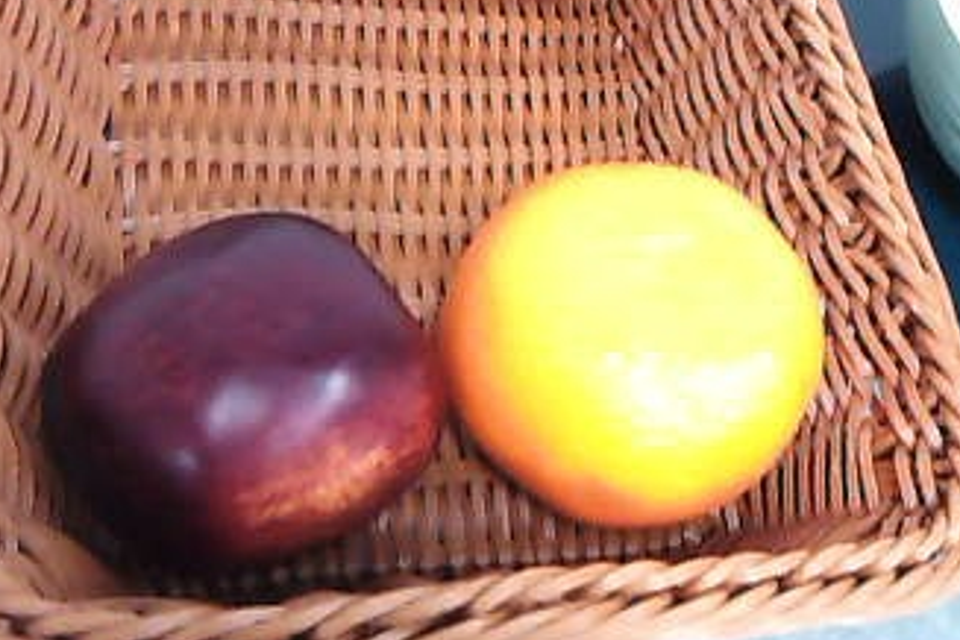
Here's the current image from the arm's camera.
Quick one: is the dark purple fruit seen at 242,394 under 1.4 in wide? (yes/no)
no
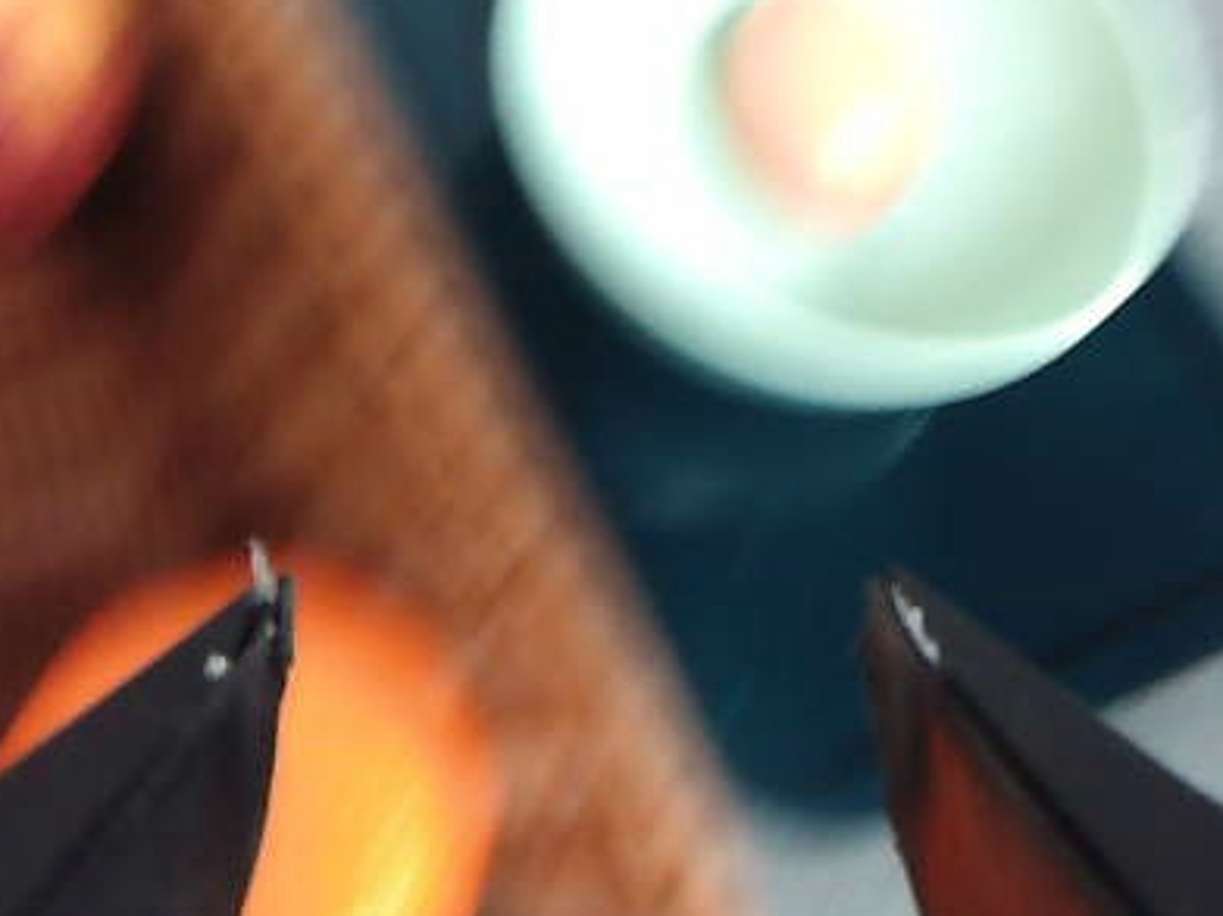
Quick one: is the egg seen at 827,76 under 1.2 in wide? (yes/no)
no
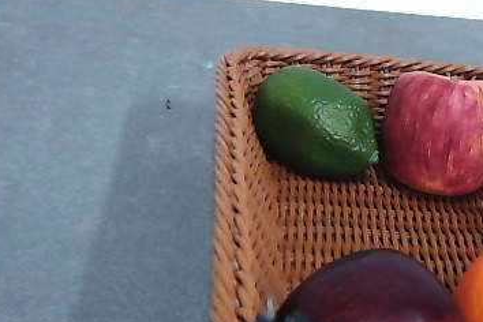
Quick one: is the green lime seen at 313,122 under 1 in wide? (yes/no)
no
